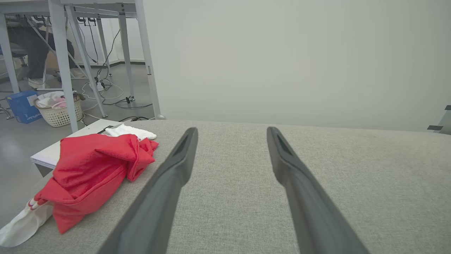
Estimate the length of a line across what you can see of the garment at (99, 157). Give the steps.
Real span ≈ 15.0 cm
Edges: (47, 201), (129, 134)
Span in the image = √((129 - 47)² + (201 - 134)²) = 106 px
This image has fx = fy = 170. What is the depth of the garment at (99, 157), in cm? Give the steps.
Distance = focal length × real span / span in the image = 170 × 15.0 / 106 = 24.1 cm
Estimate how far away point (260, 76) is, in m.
0.634
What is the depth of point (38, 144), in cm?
96.5
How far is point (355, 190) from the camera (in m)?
0.269
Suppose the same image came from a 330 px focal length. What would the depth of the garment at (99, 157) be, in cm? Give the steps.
Distance = focal length × real span / span in the image = 330 × 15.0 / 106 = 46.7 cm
